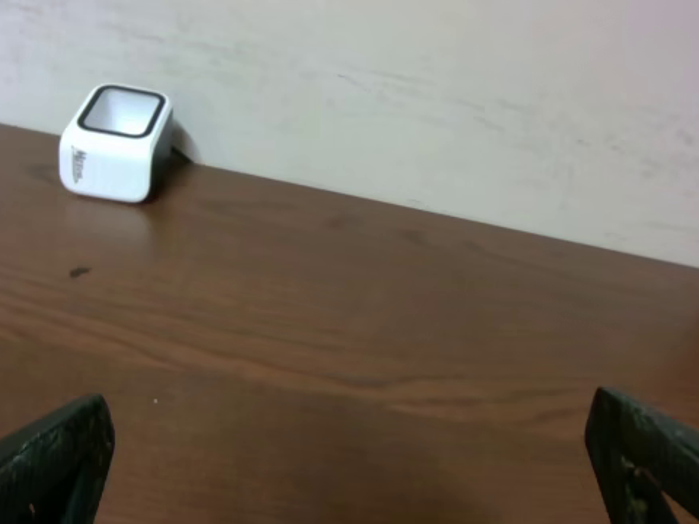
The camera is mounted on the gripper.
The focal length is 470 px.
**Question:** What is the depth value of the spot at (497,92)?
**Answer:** Maybe 0.549m.

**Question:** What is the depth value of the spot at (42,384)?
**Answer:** Maybe 0.279m.

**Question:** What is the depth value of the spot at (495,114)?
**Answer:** Maybe 0.561m.

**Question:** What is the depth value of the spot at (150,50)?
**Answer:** Maybe 0.536m.

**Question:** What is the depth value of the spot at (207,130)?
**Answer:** Maybe 0.583m.

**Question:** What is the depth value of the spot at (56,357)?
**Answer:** Maybe 0.297m.

